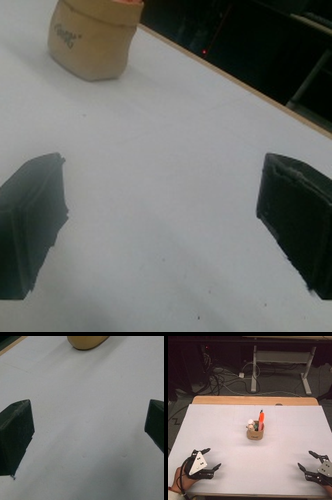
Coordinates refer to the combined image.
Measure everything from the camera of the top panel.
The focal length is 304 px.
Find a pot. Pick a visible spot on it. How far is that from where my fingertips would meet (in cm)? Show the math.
Where the fingertips would meet: pixel (161, 182), depth ≈ 11.2 cm
Pot: pixel (92, 36), depth ≈ 26.9 cm
Ahead = object depth - fingertip depth = 26.9 - 11.2 = 15.7 cm
Right of the fingertips ≈ -4.9 cm
Down from the fingertips ≈ -12.0 cm
Total distance = √(ahead² + right² + down²) = √(15.7² + (-4.9)² + (-12.0)²) = 20.4 cm
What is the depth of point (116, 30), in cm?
27.0
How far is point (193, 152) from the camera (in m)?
0.253
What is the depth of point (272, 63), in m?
1.582
